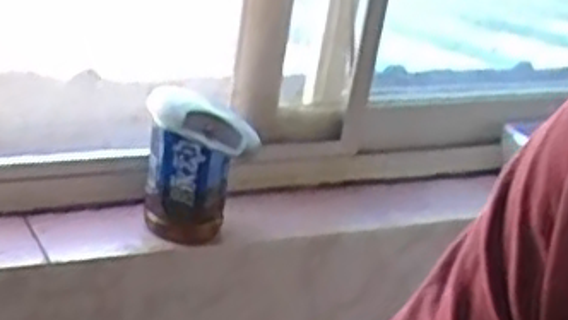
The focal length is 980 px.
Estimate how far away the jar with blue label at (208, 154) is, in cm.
103.7
